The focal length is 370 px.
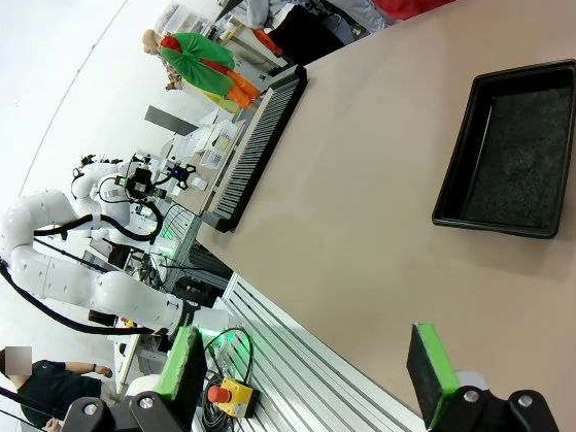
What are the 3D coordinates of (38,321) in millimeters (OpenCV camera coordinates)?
(-3228, 1326, 3891)

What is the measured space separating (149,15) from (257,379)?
5611 mm

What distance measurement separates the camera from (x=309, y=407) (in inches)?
24.51

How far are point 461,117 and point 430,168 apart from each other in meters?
0.08

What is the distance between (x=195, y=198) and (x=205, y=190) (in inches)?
6.30

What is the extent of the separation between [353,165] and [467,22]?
0.30m

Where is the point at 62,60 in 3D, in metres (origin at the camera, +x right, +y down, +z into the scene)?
(-3.289, -2.287, 4.375)

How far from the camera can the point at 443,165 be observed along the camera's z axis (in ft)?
1.35

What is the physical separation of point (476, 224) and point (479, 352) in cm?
11.4

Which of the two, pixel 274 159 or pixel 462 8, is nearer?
pixel 462 8

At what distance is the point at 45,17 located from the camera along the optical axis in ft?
13.37

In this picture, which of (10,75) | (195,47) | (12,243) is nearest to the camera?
(12,243)

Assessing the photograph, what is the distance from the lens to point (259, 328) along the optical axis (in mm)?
905

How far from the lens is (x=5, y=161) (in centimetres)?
422.3

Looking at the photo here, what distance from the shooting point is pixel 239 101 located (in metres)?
4.20

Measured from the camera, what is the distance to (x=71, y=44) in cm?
437.9

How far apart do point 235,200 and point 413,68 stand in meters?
0.55

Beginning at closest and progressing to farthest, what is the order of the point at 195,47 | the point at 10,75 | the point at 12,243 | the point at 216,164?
1. the point at 12,243
2. the point at 216,164
3. the point at 195,47
4. the point at 10,75

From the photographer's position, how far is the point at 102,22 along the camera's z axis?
4517 millimetres

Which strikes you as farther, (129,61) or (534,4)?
(129,61)

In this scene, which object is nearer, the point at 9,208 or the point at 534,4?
the point at 534,4

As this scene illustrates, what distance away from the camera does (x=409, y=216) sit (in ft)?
1.40

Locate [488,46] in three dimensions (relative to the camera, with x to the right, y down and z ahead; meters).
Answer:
(0.269, -0.231, 0.414)
